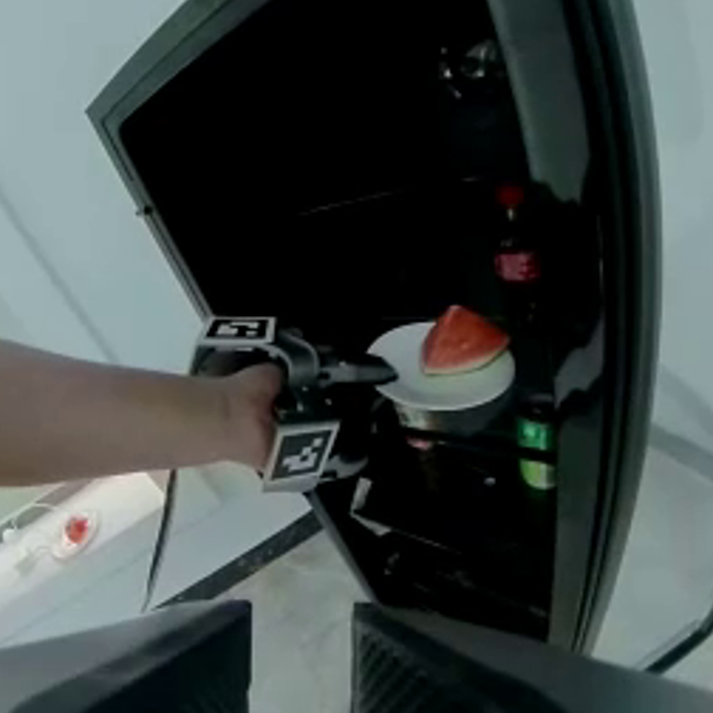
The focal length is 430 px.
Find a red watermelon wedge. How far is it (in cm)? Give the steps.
Position in the image: (465, 340)
Endpoints: (425, 340), (507, 340)
Size in the image = 507 − 425 = 82 px
Real size ≈ 8.3 cm
Depth = focal length × real size ÷ size in the image = 430 × 8.3 ÷ 82 = 43.5 cm
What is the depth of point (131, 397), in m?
0.252
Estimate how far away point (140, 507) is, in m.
0.970
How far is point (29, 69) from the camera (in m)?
0.525
